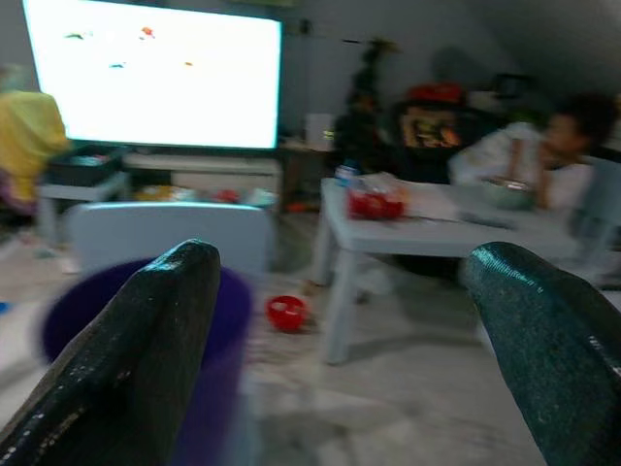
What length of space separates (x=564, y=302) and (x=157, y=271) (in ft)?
0.244

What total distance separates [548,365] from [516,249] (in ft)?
0.093

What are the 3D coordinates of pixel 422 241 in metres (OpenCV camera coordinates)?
(0.300, 0.041, 1.045)

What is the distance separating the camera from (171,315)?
6.9 centimetres

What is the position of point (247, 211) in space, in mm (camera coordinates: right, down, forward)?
(-125, -30, 805)

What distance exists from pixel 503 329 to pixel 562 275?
0.018 meters

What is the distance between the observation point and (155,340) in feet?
0.206

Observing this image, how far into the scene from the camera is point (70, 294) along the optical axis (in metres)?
0.587

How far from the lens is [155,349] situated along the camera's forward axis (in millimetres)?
63

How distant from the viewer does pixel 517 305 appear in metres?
0.080

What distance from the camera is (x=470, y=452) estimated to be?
0.973 meters

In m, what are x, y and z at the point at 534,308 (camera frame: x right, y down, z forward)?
(0.043, 0.016, 0.075)

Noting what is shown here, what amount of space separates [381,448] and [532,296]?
41.47 inches

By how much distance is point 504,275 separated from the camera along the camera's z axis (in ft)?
0.279

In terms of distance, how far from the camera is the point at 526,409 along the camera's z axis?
79 millimetres

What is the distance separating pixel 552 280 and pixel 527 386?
0.022 metres

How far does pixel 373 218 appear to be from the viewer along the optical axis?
1.132 metres
